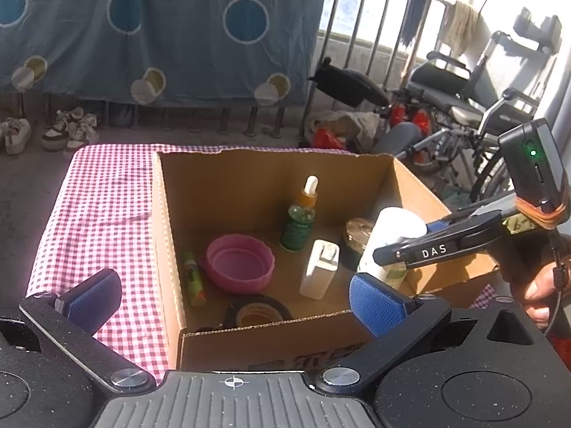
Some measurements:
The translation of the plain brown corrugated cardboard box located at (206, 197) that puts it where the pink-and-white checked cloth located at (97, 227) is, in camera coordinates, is 0.127 metres to the left, 0.036 metres down and 0.011 metres forward.
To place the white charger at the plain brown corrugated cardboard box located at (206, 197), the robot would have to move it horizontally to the left in the image.
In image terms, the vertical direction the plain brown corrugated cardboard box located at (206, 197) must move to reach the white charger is down.
